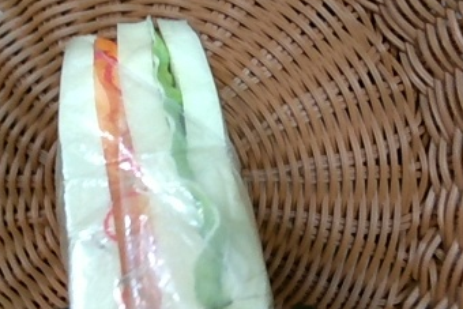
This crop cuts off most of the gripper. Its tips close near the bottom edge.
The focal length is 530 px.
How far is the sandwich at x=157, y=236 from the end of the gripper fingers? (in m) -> Around 0.043 m, I'd say.
